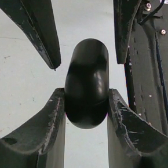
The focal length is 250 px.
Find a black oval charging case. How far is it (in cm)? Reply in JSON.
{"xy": [87, 81], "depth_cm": 12.3}
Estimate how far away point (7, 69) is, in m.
0.338
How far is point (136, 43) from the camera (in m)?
0.434
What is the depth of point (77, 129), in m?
0.087
